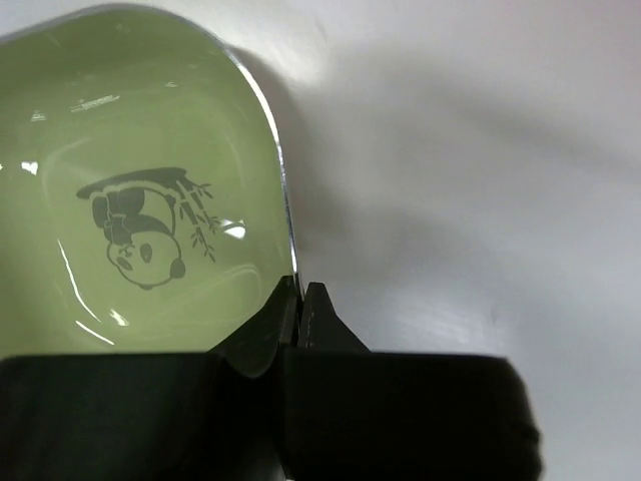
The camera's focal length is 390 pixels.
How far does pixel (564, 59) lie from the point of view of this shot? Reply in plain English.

The distance between the lens and pixel (564, 59) is 14.1 cm.

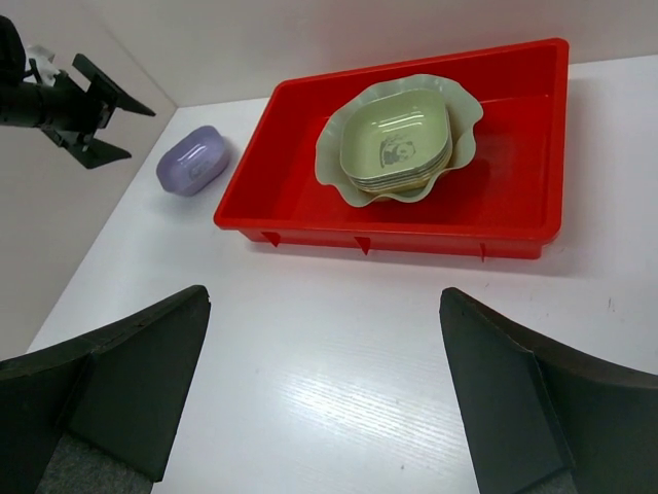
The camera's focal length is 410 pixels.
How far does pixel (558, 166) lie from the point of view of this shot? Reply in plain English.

The distance between the lens and pixel (558, 166) is 40.5 cm.

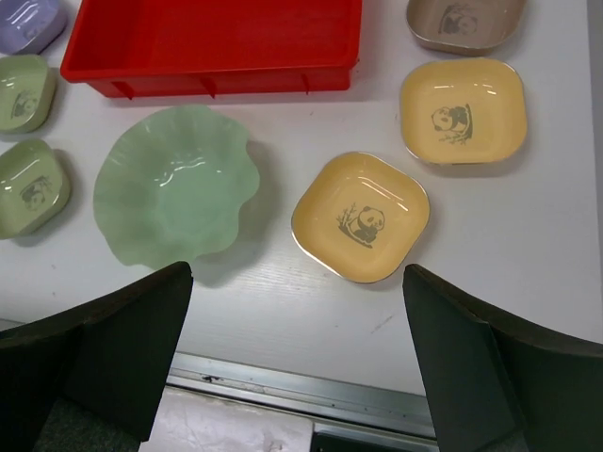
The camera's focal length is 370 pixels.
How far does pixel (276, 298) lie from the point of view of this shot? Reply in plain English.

The distance between the lens and pixel (276, 298) is 46.2 cm.

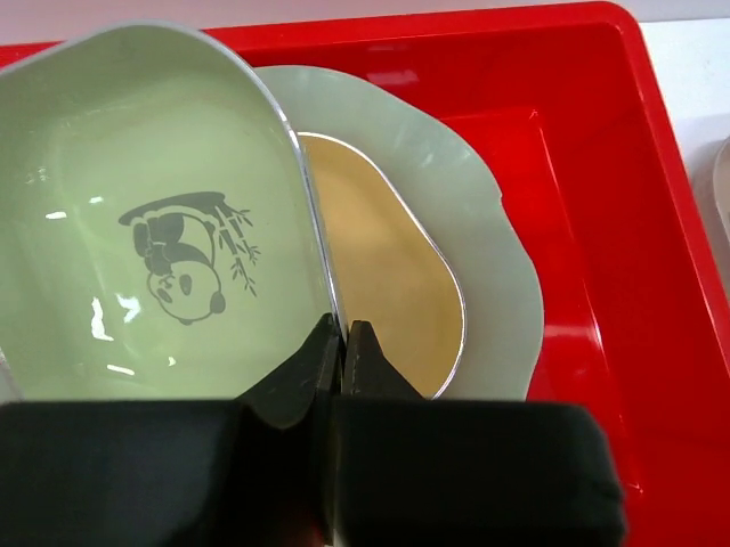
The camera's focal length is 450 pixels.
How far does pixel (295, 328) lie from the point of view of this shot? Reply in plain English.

The distance between the lens and pixel (295, 328) is 16.4 cm.

